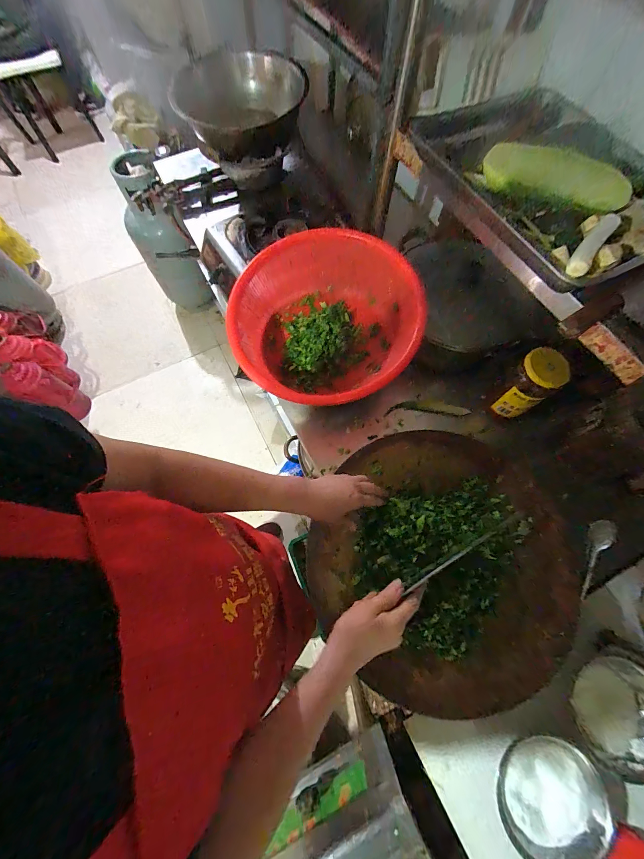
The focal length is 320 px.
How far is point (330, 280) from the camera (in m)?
0.621
